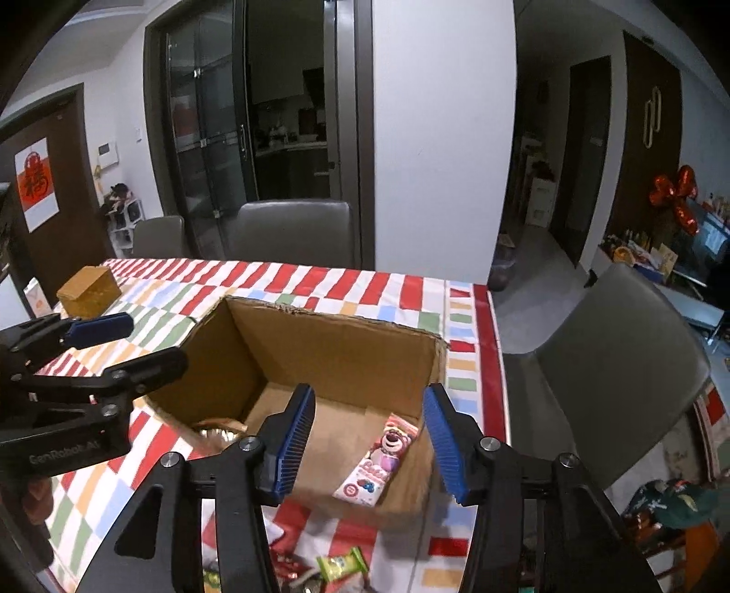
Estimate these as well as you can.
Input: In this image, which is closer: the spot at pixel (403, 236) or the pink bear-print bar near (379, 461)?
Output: The pink bear-print bar near (379, 461)
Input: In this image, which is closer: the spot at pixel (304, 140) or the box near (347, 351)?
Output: The box near (347, 351)
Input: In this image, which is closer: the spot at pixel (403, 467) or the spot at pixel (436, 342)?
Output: The spot at pixel (436, 342)
